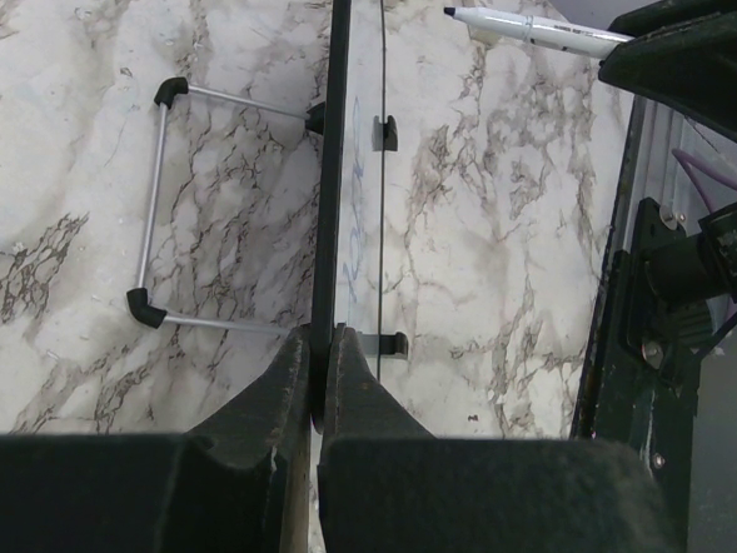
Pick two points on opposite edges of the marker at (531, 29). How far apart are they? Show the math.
Real span: about 6.6 cm
Endpoints: (444, 10), (614, 47)
Span in the image = sqrt((614 - 444)^2 + (47 - 10)^2) = 174 px
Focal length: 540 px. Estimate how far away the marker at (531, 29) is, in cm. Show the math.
Depth = focal length * real span / span in the image = 540 * 6.6 / 174 = 20.5 cm
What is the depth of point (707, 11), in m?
0.19
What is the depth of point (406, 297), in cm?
39.2
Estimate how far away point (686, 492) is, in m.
0.47
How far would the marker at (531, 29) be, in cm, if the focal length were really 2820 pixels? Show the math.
Depth = focal length * real span / span in the image = 2820 * 6.6 / 174 = 107.0 cm
